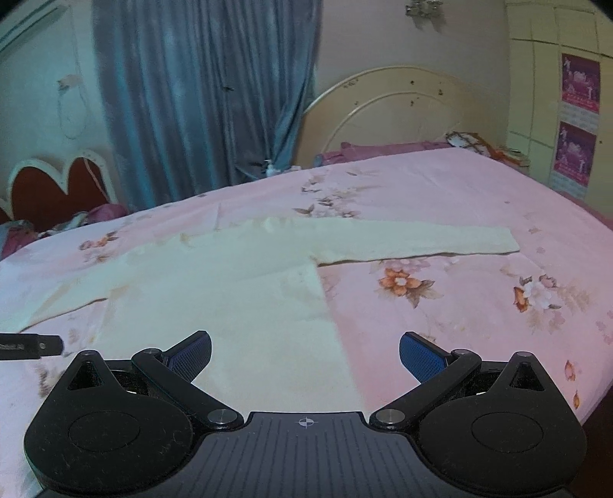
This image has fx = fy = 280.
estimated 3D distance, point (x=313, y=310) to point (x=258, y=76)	63.7 inches
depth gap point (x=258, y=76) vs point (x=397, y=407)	53.9 inches
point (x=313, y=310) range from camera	14.5 inches
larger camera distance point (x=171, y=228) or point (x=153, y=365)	point (x=171, y=228)
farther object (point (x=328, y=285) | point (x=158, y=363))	point (x=328, y=285)
